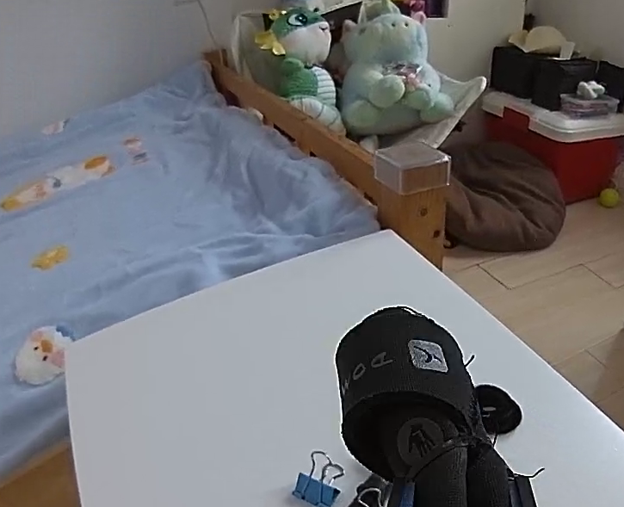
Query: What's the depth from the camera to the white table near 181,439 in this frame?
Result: ~34.2 centimetres.
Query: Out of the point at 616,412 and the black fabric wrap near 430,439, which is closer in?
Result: The black fabric wrap near 430,439.
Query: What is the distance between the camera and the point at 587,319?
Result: ~110.2 centimetres.
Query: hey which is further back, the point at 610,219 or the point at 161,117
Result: The point at 610,219.
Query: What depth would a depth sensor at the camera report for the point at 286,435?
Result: ~33.3 centimetres.
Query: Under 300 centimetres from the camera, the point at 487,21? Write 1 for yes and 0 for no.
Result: 1
